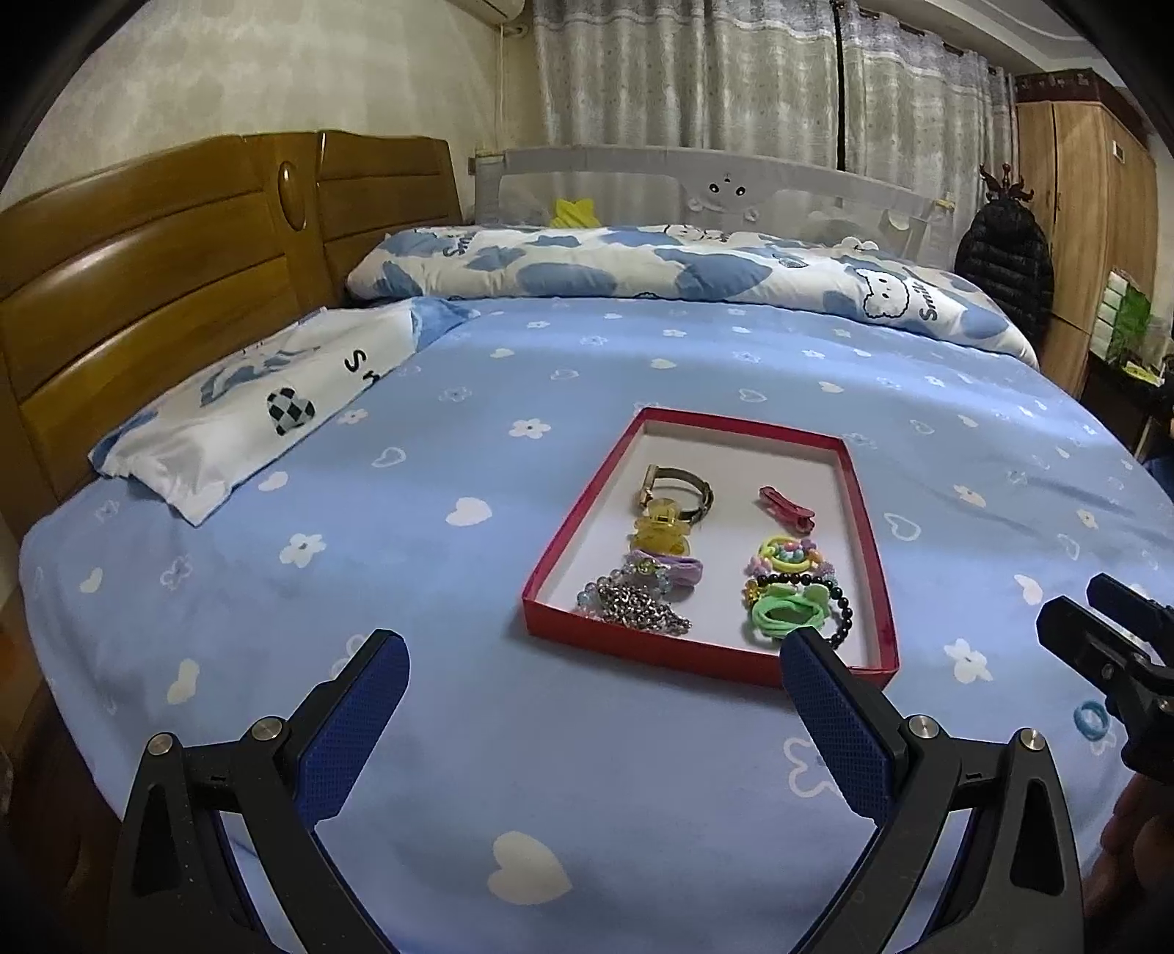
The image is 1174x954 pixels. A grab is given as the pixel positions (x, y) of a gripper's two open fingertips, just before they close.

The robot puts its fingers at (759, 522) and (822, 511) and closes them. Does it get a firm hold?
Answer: Yes

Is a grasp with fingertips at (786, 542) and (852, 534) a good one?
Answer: No

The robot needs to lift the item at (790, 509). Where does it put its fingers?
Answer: [[759, 519], [806, 503]]

